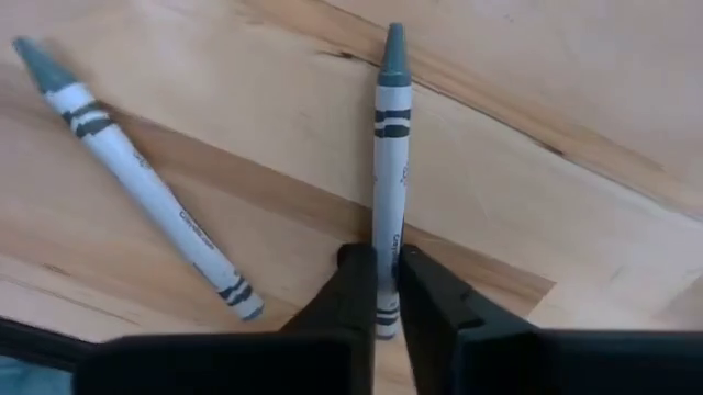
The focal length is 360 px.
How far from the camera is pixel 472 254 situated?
3.87 inches

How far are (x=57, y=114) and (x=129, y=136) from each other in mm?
16

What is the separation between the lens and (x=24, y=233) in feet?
0.320

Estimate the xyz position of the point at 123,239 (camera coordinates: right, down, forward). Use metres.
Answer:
(-0.065, 0.012, 0.098)

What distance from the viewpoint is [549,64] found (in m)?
0.076

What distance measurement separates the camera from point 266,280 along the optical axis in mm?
104

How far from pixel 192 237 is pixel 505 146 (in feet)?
0.272

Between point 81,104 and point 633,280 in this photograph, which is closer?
point 81,104

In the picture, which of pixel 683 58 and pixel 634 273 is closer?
pixel 683 58

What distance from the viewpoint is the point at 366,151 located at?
8.6cm

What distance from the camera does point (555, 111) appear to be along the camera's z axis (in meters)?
0.080

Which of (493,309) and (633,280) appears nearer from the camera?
(493,309)

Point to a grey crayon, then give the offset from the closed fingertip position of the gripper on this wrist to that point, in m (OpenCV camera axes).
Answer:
(391, 132), offset (-0.003, -0.033, -0.030)

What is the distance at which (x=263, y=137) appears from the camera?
8.4 centimetres

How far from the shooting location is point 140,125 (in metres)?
0.083

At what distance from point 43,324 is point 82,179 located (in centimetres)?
6.0

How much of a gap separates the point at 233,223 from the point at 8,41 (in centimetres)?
6.1

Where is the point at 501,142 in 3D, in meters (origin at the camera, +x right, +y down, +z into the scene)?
(0.034, -0.013, 0.084)
